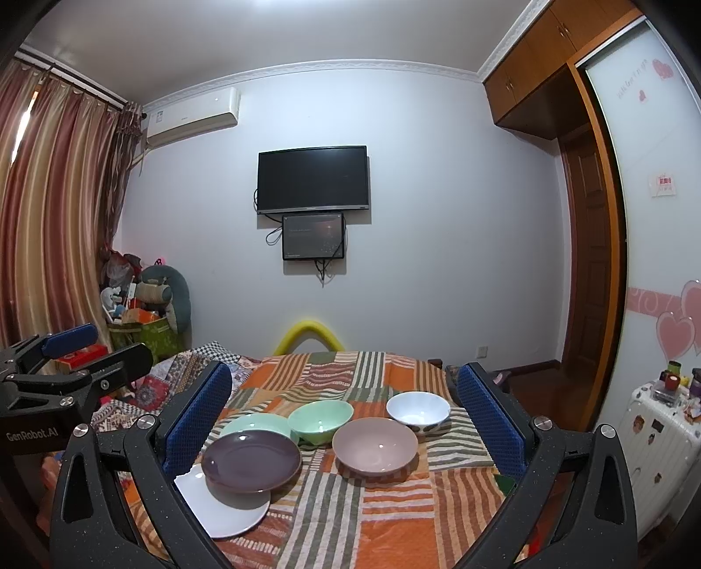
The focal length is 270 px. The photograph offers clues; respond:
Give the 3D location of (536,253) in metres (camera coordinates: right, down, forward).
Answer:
(1.528, -0.303, 1.727)

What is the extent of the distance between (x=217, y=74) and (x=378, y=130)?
146.8cm

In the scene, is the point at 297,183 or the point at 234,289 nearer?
the point at 297,183

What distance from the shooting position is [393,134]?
164.3 cm

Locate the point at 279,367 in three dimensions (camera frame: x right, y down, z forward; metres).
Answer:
(-0.249, 0.299, 1.012)

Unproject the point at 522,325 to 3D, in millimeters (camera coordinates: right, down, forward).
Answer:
(1432, 270, 1802)

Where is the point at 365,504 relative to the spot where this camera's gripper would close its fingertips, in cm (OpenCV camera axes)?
(3.5, 30.1, 20.2)

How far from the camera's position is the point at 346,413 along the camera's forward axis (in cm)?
55.5

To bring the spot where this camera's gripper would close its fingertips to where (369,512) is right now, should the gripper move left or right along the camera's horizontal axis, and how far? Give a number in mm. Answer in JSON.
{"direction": "right", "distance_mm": 41}

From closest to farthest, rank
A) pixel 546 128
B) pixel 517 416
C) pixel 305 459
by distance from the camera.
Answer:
pixel 517 416, pixel 305 459, pixel 546 128

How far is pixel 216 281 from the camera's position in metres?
1.777

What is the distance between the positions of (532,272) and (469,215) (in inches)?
28.17

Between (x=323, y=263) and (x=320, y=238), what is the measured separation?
0.172 metres

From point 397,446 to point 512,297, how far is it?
1.787 m

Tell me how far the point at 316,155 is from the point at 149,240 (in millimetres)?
1476

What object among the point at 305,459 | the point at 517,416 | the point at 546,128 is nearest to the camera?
the point at 517,416

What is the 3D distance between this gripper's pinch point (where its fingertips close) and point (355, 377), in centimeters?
79.8

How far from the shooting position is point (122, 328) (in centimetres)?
132.1

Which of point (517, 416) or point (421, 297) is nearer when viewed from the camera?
point (517, 416)

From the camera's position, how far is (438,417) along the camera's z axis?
530 mm

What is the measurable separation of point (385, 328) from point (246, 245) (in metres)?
1.097

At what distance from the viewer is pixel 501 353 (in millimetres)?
1832

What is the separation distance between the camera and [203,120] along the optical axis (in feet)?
5.023

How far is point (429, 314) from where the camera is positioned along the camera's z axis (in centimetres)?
178.5

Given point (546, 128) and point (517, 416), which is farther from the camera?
point (546, 128)

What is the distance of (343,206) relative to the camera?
1645 mm

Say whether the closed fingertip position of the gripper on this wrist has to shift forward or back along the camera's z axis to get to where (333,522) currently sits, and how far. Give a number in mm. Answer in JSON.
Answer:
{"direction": "forward", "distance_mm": 173}
